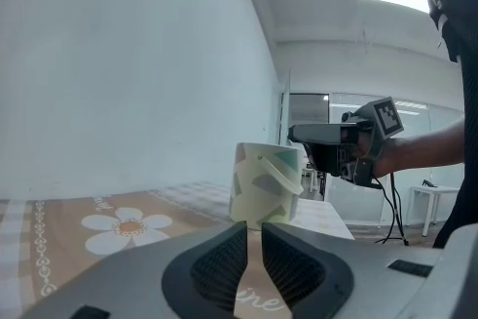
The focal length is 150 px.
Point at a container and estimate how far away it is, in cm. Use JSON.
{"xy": [264, 186], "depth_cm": 29.9}
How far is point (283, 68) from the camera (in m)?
2.893
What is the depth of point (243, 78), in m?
1.170
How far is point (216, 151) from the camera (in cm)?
85.7
